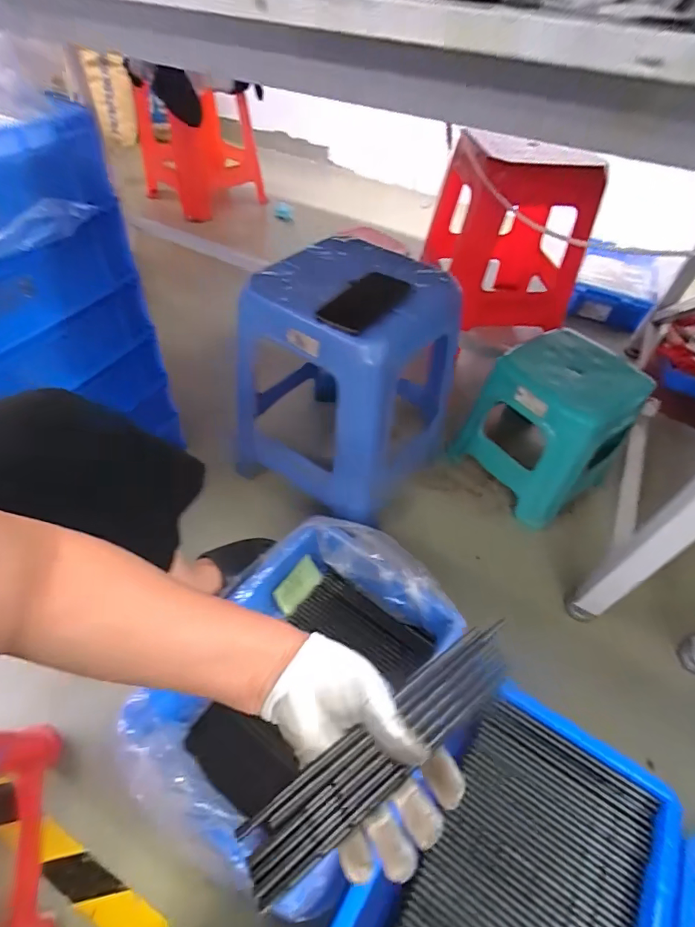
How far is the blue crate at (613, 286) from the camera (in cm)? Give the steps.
Edge pixels: (636, 250), (612, 330)
Actual size ≈ 27.6 cm
Apparent size = √((636 − 612)² + (330 − 250)²) = 84 px
Focal length ≈ 450 px
Distance from the camera = focal length × actual size ÷ apparent size = 450 × 27.6 ÷ 84 = 147.9 cm
